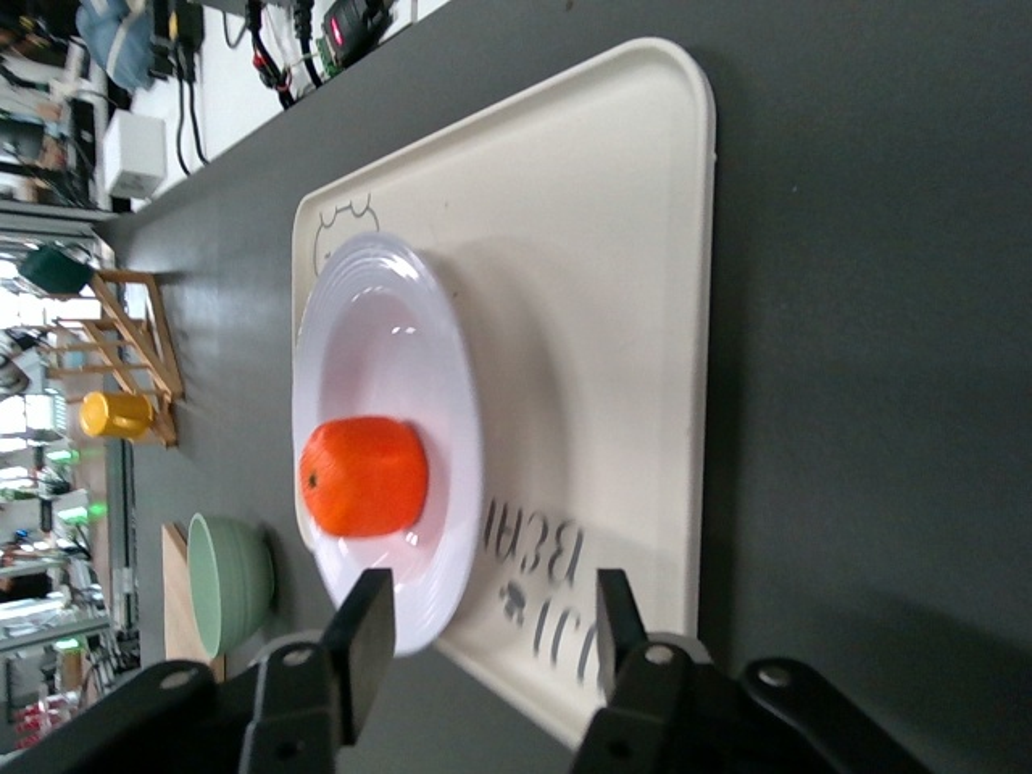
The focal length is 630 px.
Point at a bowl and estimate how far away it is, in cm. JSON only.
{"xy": [228, 552], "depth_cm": 56.0}
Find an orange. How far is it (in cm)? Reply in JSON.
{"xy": [363, 474], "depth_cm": 31.6}
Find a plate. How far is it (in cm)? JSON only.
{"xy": [381, 345], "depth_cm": 38.1}
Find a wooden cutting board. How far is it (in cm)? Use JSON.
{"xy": [181, 629], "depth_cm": 90.9}
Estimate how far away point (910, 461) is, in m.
0.16
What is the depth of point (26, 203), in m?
1.29
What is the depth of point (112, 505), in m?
1.89
